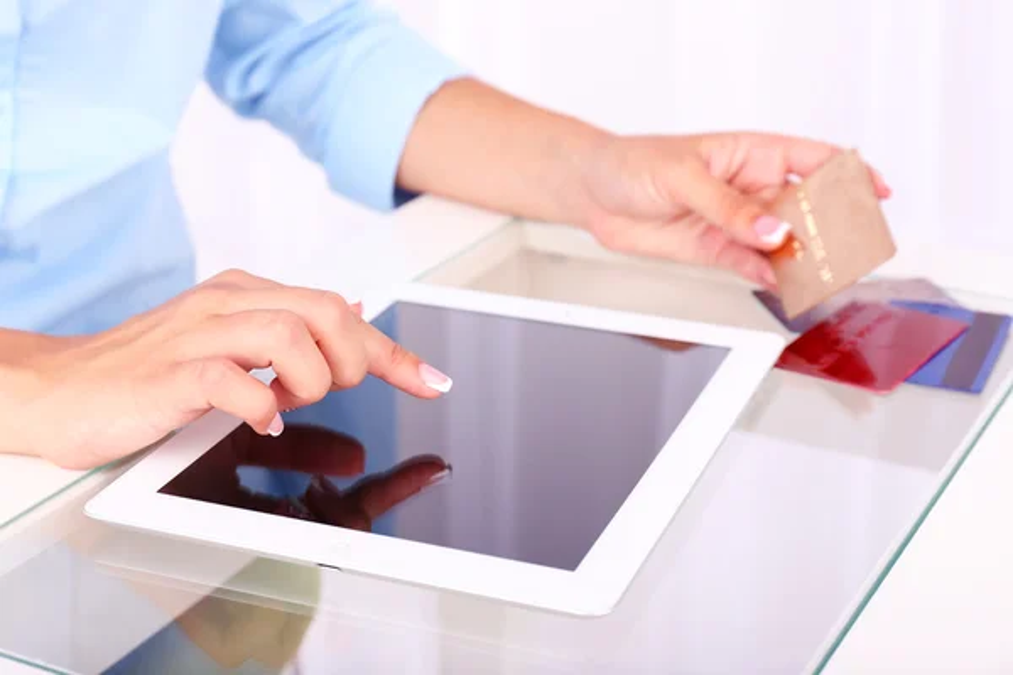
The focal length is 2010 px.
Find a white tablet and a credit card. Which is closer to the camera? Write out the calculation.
White tablet: pixel (471, 453), depth ≈ 73.6 cm
Credit card: pixel (856, 296), depth ≈ 87.5 cm
Comparison: 73.6 < 87.5
Closer: white tablet
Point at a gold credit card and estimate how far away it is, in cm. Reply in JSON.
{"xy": [829, 233], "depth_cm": 84.1}
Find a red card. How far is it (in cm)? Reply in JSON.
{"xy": [870, 345], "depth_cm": 82.8}
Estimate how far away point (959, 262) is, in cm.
90.7
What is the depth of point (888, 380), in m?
0.798
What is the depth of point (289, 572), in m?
0.680
